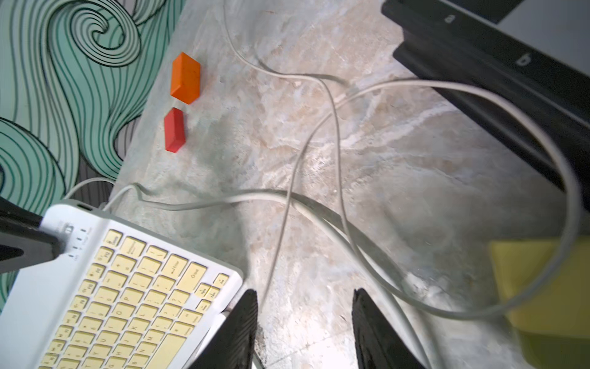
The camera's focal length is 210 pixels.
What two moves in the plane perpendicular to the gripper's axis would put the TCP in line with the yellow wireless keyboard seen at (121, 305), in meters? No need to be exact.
0.15 meters to the left and 0.08 meters down
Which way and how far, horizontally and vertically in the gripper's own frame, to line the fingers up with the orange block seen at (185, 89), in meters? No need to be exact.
0.17 meters to the left and 0.07 meters up
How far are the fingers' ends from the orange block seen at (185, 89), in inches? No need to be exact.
12 inches
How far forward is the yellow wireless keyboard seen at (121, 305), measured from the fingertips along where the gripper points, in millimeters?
50 millimeters
